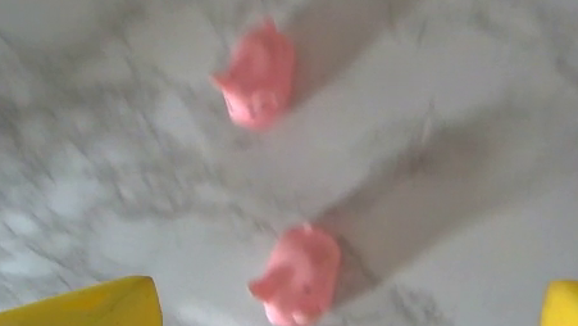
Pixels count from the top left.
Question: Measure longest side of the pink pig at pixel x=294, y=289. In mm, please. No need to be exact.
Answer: approx. 44 mm

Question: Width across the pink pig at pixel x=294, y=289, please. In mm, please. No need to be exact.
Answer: approx. 31 mm

